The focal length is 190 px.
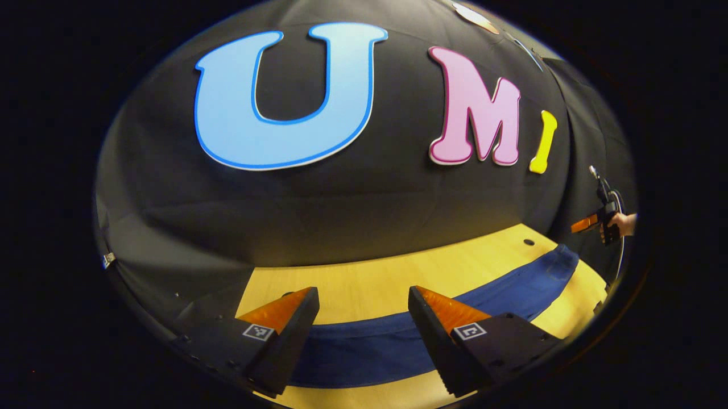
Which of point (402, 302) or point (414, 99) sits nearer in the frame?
point (414, 99)

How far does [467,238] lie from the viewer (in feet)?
1.733

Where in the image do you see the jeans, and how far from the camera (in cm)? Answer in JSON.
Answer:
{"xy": [398, 341], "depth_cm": 25.2}

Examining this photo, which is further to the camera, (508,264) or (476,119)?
(508,264)

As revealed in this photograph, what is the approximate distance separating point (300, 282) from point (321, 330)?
164mm

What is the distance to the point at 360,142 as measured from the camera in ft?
0.924

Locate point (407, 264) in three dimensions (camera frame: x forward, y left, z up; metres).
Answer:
(0.476, -0.120, -0.176)

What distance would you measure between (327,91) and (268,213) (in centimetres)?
26.8

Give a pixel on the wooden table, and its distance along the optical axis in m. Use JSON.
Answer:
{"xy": [369, 284], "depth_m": 0.413}

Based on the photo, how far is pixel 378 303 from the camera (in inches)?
14.09

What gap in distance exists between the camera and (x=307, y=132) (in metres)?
0.246

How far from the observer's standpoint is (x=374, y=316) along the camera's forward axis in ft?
1.052

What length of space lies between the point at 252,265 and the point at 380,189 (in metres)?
0.408

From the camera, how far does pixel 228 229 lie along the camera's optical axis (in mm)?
313

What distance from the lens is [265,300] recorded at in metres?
0.344

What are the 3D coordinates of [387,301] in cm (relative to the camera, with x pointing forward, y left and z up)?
(36.1, -5.1, -23.8)

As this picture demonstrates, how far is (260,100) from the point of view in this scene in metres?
0.193

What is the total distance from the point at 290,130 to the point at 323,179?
0.110 m

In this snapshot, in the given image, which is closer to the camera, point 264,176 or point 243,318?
point 243,318
